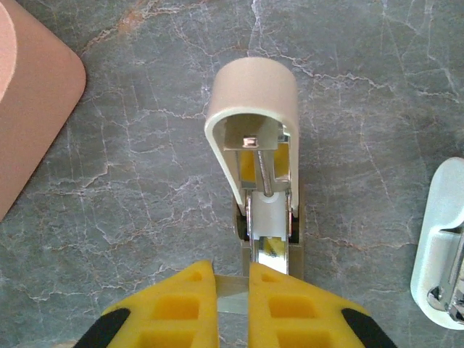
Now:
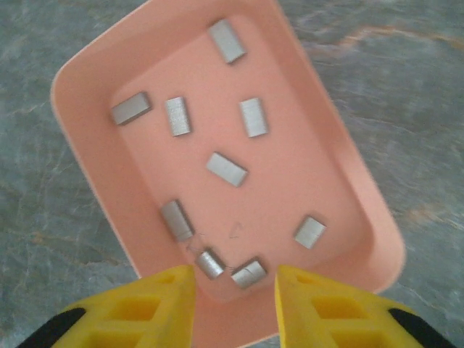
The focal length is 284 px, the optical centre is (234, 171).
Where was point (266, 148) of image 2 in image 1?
out of view
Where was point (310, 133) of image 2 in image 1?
out of view
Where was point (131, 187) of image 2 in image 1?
out of view
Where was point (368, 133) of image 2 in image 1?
out of view
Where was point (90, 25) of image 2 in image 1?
out of view
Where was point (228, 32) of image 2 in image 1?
out of view
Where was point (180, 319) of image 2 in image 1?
on the gripper
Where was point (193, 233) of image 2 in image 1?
out of view
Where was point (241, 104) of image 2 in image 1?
out of view
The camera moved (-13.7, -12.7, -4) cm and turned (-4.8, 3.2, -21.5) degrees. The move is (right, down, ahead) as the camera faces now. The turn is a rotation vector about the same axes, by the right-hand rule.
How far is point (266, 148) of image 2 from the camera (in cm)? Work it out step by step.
Same point in image 1: out of view, so can't triangulate
Depth by eye ≈ 18.0 cm
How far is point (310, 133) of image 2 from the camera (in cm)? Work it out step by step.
Same point in image 1: out of view, so can't triangulate
Depth by eye ≈ 17.3 cm
